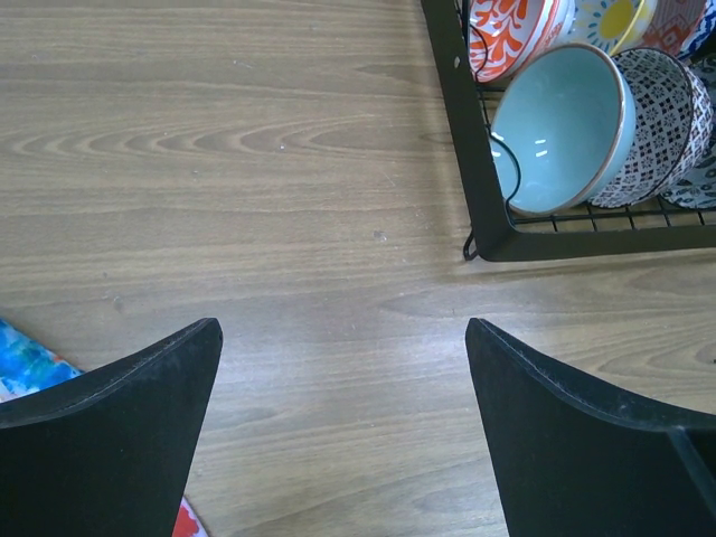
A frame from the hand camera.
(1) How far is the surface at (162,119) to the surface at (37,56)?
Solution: roughly 114 mm
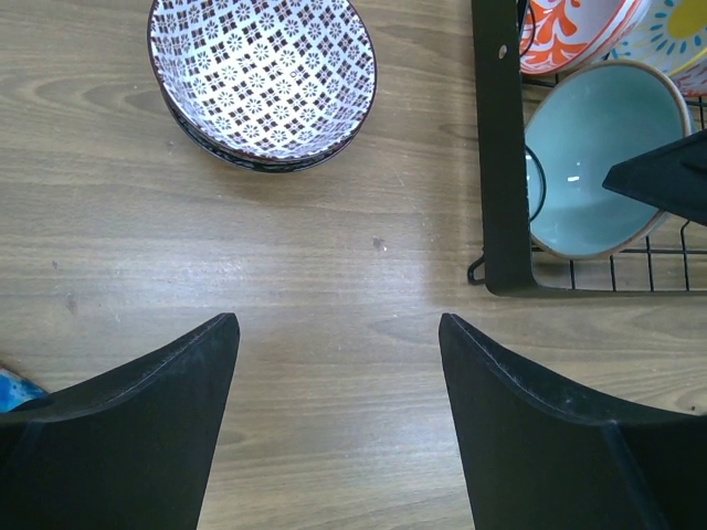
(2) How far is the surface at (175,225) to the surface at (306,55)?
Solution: roughly 135 mm
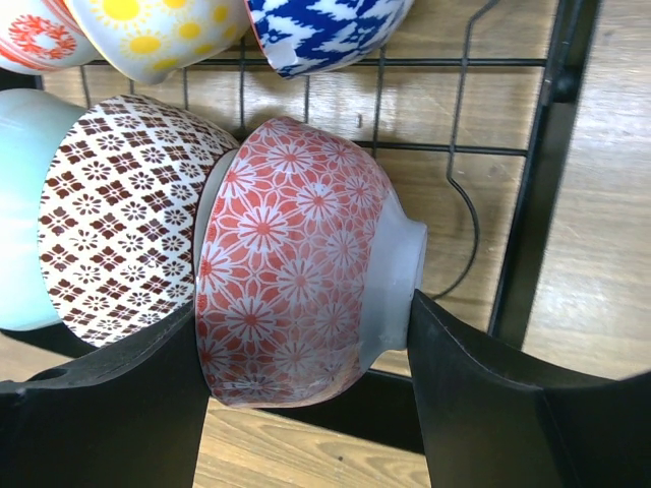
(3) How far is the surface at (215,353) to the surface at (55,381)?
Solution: roughly 47 mm
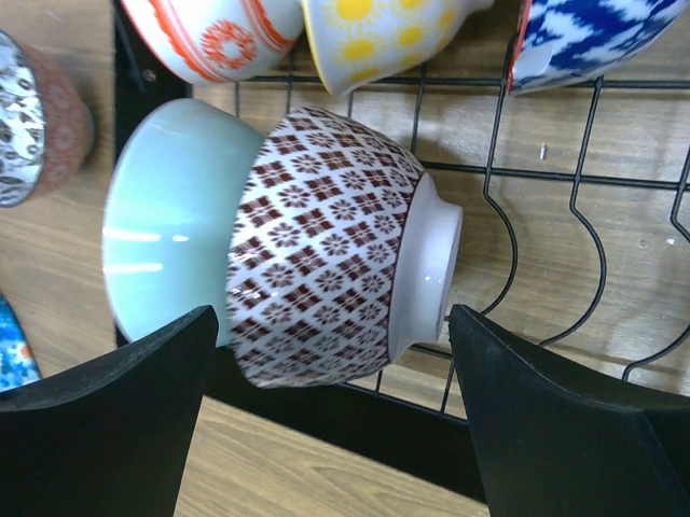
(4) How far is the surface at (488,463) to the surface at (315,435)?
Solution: roughly 100 mm
